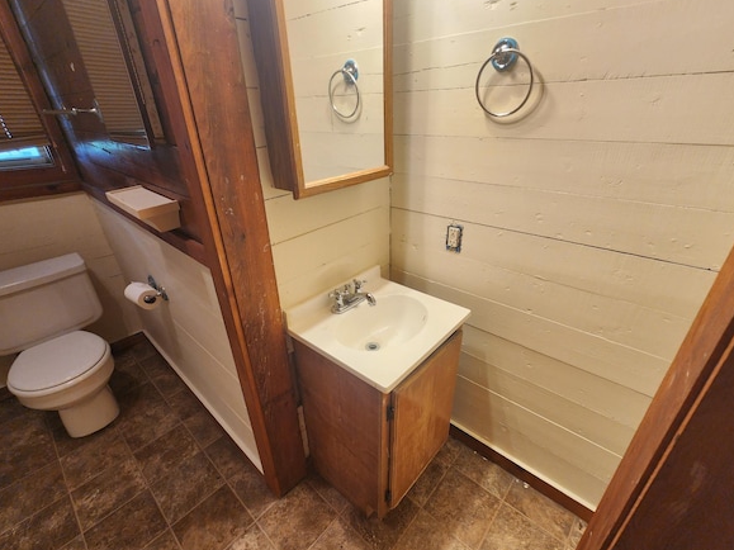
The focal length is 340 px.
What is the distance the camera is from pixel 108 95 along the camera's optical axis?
3.68 feet

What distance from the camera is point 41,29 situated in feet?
4.82

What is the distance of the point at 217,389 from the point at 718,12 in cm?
193

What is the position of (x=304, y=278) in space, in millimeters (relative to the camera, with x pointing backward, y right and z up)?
(-1183, -212, -14)

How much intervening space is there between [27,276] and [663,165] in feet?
8.40

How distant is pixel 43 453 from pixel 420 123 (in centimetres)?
226

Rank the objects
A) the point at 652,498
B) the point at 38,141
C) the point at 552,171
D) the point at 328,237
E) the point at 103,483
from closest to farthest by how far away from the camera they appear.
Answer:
1. the point at 652,498
2. the point at 552,171
3. the point at 328,237
4. the point at 103,483
5. the point at 38,141

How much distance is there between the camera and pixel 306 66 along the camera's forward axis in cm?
97

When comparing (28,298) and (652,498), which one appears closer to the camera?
(652,498)

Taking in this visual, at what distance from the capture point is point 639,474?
41 centimetres

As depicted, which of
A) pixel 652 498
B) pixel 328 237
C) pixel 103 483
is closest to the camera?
pixel 652 498

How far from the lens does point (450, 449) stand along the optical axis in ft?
5.18

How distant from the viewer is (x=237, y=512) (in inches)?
53.8

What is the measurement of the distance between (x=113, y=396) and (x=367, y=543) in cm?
151

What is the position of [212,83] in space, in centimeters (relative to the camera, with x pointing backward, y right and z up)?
(-79, -35, 43)

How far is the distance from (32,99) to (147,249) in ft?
3.53

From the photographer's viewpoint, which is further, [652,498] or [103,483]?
[103,483]

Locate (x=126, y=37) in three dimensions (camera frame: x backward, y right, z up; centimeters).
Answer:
(-88, -59, 58)

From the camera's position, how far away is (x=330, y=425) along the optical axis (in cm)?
123

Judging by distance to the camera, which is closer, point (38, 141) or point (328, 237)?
point (328, 237)

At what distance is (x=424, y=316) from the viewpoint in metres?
1.25

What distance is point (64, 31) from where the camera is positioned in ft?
4.13

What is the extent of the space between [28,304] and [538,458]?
247cm
